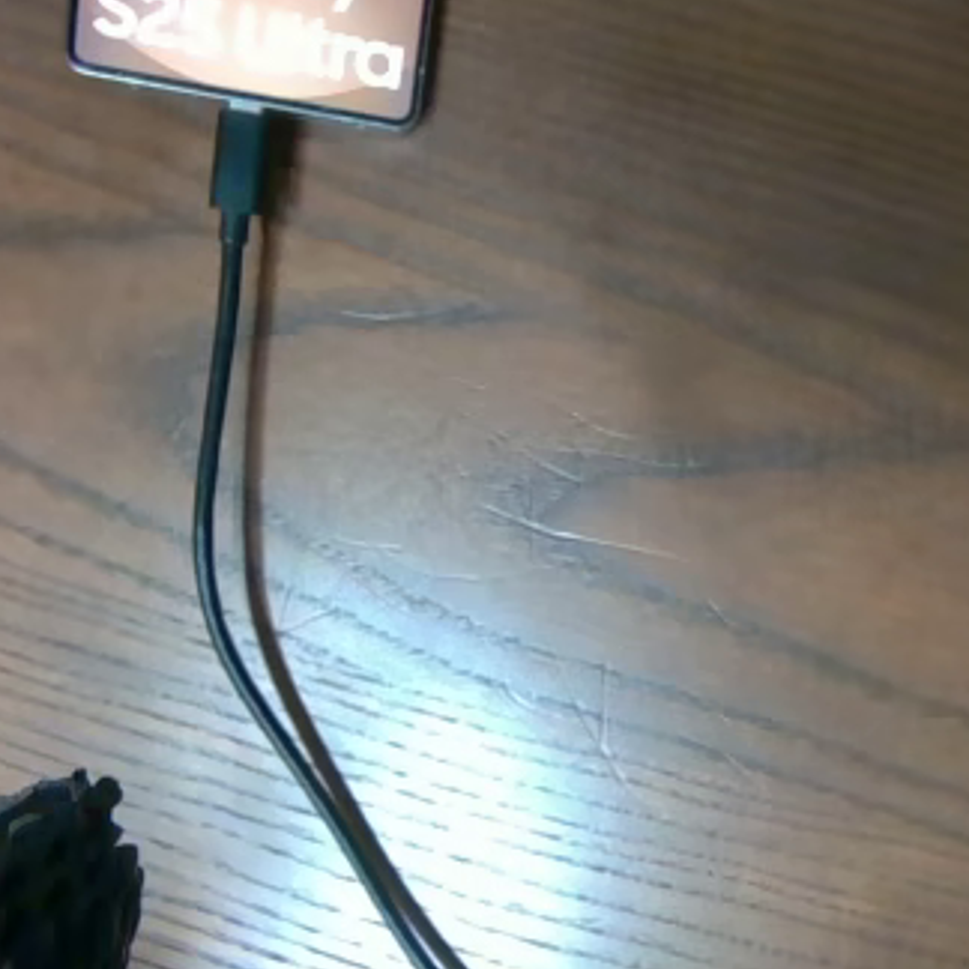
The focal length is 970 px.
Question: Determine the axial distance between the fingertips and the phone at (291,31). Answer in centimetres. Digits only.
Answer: 17.6

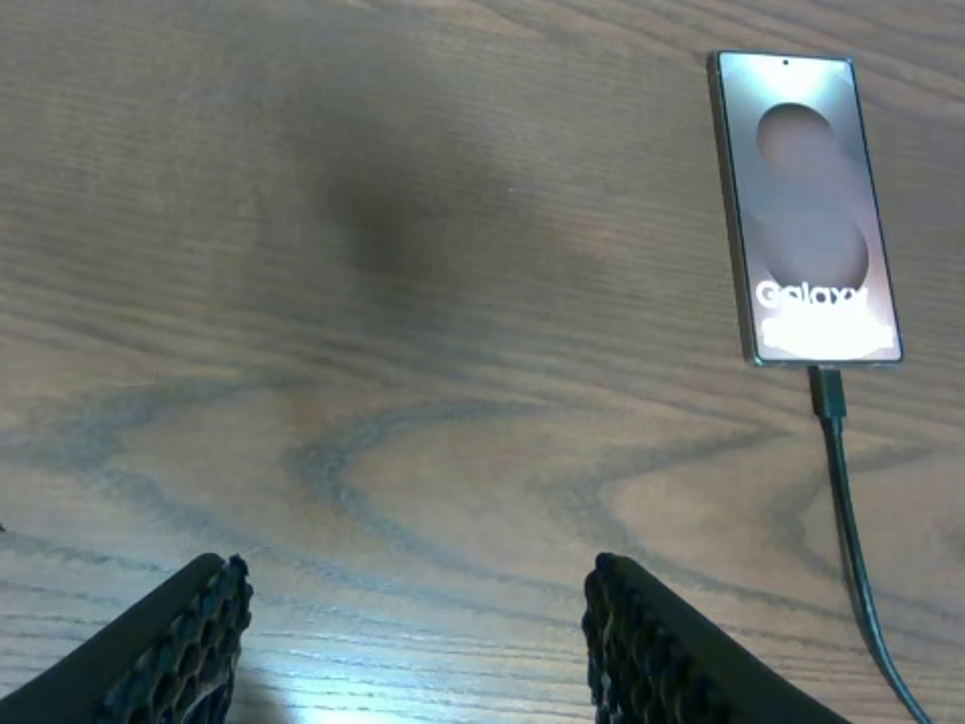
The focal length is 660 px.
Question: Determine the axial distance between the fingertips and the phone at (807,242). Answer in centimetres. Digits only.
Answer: 23.1

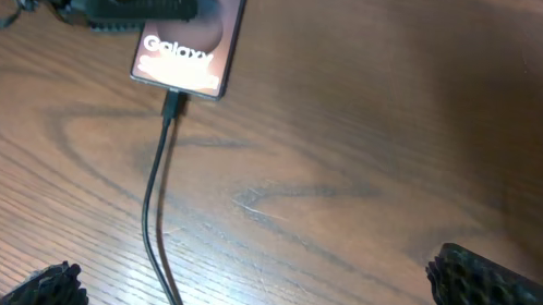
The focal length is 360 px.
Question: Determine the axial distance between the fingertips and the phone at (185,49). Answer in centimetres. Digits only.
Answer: 24.8

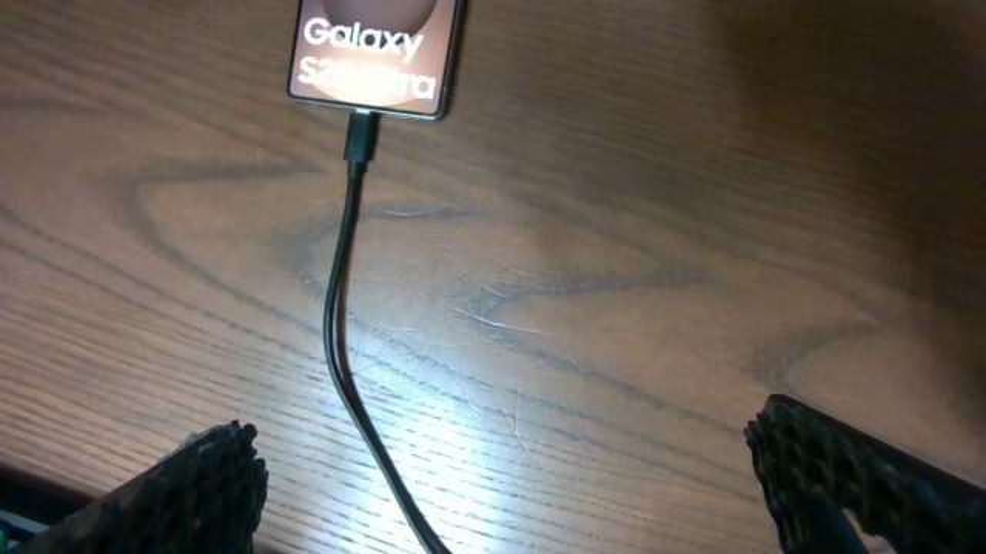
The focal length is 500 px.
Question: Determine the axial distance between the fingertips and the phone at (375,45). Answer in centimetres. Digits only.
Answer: 18.3

